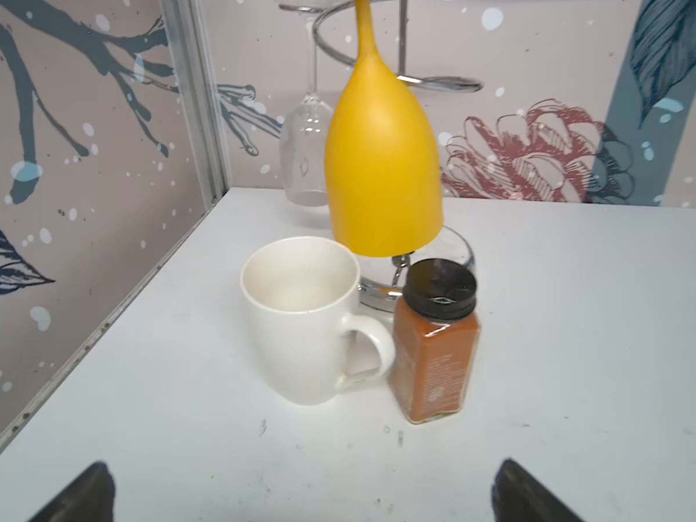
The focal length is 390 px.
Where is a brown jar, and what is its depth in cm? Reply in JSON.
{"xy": [434, 312], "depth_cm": 23.0}
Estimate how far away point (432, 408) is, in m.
0.27
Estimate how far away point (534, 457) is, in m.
0.26
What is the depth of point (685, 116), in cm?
47.2
